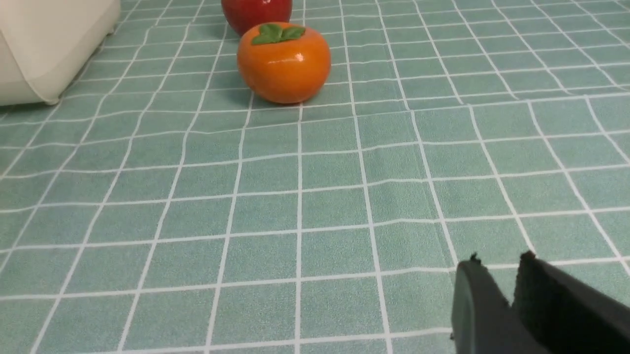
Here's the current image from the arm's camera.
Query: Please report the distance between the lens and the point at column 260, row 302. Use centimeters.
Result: 25.8cm
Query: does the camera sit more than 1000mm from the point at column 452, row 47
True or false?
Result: false
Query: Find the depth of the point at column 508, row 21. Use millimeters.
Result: 517mm
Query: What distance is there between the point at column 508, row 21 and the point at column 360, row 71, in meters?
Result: 0.199m
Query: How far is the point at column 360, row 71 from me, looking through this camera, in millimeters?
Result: 455mm
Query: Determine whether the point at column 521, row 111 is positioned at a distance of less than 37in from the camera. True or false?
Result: true
